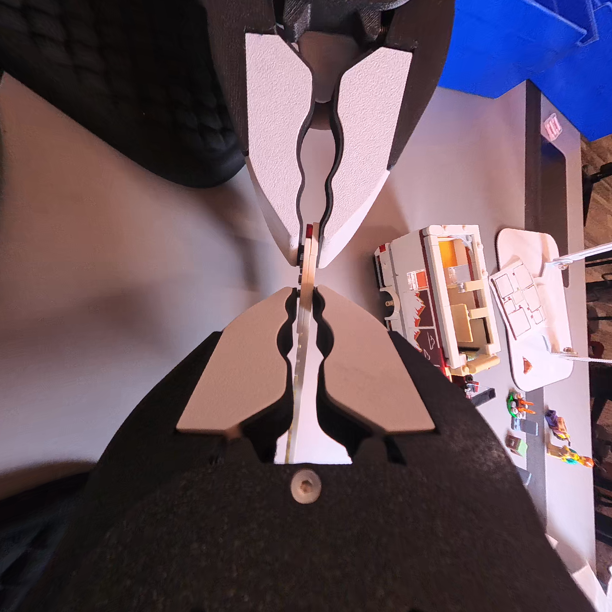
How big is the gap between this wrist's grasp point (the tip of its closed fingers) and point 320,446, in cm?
14.6

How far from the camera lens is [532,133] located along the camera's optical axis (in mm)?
428

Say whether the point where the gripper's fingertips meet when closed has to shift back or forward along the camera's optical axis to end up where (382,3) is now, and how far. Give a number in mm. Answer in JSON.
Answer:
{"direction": "back", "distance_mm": 52}

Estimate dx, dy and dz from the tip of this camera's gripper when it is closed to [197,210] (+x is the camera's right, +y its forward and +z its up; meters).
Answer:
(-0.081, 0.047, 0.063)

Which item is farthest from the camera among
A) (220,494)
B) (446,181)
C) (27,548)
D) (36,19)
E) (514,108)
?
(514,108)

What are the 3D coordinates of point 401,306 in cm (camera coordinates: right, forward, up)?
(8.7, 23.4, 0.0)

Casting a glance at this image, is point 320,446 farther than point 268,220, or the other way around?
point 320,446

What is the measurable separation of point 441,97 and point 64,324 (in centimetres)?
46.0

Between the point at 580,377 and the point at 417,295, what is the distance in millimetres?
435

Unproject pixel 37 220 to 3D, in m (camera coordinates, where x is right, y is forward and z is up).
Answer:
(-0.159, 0.152, 0.050)

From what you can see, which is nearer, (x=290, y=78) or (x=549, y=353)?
(x=290, y=78)

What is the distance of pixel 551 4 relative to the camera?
318 mm

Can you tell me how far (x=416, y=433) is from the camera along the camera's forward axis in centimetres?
6.3

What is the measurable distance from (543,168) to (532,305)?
0.851ft

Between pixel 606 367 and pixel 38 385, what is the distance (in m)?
2.46

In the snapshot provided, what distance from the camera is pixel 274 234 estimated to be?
132mm

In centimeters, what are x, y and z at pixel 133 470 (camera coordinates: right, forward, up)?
(-3.7, 5.6, -3.6)

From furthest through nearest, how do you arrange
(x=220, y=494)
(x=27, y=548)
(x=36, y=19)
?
(x=36, y=19) > (x=27, y=548) > (x=220, y=494)

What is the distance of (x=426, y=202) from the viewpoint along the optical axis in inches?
11.85

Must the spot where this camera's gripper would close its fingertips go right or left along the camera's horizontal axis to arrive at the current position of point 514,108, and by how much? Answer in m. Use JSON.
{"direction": "right", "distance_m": 0.331}

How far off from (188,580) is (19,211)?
8.20 inches

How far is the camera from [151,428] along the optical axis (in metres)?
0.06

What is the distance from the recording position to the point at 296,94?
10.4 cm

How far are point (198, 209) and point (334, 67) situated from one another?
0.406ft

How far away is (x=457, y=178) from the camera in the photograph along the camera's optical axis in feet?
1.08

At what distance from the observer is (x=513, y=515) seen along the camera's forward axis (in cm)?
4.9

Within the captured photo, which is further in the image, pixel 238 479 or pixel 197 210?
pixel 197 210
